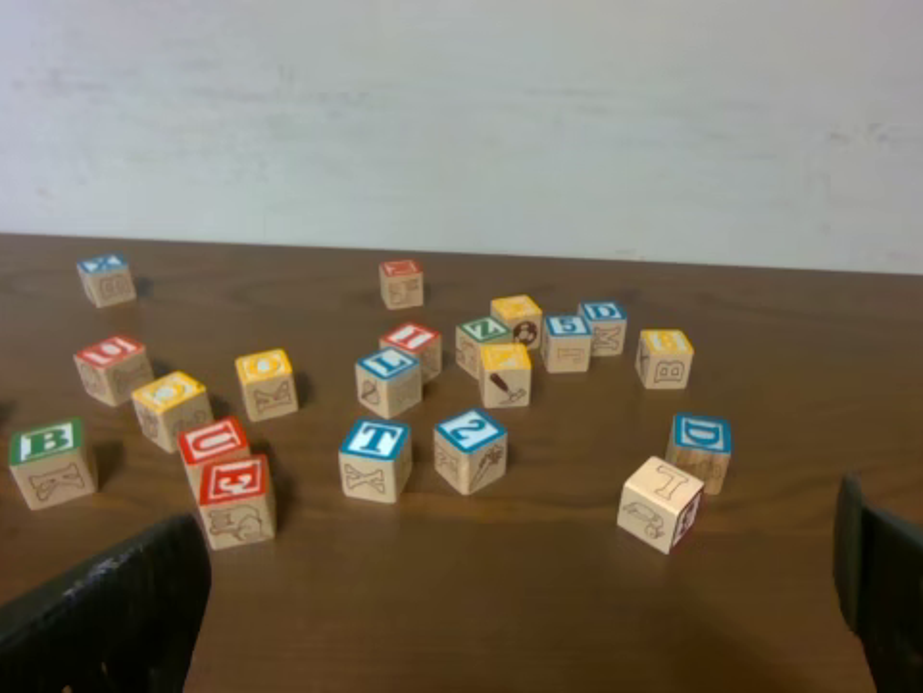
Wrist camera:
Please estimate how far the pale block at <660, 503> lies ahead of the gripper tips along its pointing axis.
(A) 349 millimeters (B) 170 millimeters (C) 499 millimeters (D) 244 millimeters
(B) 170 millimeters

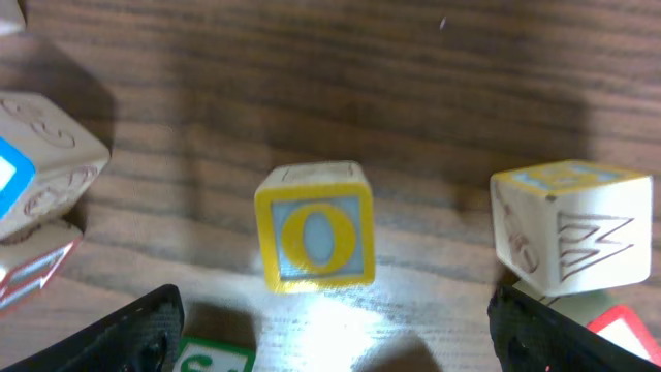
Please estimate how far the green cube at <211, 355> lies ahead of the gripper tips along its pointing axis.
13 millimeters

